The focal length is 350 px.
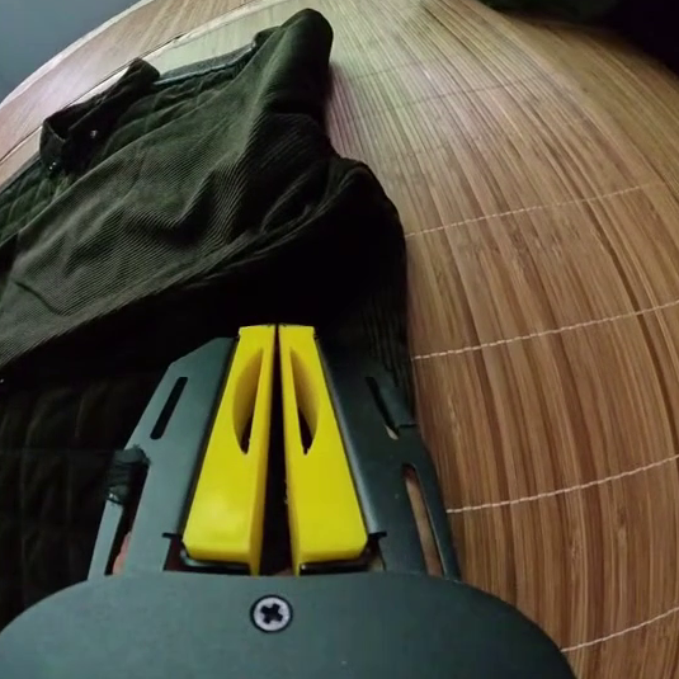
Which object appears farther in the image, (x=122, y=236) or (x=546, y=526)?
(x=122, y=236)

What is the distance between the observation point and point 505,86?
212 millimetres

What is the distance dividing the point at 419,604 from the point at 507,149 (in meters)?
0.235

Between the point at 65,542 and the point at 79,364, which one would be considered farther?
the point at 79,364

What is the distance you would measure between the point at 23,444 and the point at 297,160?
0.259 m

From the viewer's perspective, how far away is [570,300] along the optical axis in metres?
0.154

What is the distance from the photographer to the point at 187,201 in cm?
20.8

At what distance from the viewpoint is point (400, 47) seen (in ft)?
0.843

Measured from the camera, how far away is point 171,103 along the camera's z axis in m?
0.294

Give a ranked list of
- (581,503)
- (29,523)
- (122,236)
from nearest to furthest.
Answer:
(581,503)
(29,523)
(122,236)

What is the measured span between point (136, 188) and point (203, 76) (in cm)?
17.2

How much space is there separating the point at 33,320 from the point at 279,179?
0.230 m

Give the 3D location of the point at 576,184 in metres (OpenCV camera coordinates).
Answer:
(0.141, -0.089, 0.173)

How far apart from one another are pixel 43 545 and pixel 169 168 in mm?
285

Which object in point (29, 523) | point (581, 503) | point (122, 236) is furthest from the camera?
point (122, 236)

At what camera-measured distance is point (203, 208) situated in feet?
0.637

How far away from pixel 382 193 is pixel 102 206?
23.2cm

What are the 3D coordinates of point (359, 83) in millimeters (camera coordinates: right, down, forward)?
(24, -210, 249)

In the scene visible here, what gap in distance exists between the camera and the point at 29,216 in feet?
0.957

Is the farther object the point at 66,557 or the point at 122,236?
the point at 122,236

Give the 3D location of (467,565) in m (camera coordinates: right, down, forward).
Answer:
(0.057, 0.092, 0.126)

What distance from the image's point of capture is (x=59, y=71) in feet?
1.993

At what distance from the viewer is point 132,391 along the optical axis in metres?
0.176
